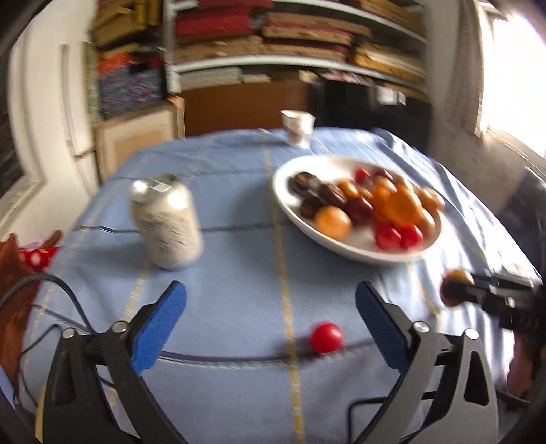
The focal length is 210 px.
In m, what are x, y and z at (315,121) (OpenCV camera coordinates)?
(0.290, -0.662, 1.199)

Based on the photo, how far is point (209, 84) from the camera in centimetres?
105.6

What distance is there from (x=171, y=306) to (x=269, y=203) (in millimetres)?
234

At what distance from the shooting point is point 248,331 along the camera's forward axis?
164mm

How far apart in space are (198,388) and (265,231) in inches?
7.60

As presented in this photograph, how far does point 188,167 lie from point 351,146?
43.5 cm

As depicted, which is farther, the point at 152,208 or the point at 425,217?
the point at 425,217

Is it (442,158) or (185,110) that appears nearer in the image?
(185,110)

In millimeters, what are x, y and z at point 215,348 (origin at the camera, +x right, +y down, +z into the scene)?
(-46, 103, 149)

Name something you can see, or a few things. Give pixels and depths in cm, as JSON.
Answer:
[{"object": "tomato", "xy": [325, 337], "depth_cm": 13.7}]

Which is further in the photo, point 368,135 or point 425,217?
point 368,135

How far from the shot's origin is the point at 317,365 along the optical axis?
13.9cm

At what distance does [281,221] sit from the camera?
0.275 m

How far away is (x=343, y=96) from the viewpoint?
105.8 centimetres

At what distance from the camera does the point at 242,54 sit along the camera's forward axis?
3.051ft

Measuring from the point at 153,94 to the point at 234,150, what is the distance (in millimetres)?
1116

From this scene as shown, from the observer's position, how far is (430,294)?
0.585 feet

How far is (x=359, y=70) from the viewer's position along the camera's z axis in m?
1.042
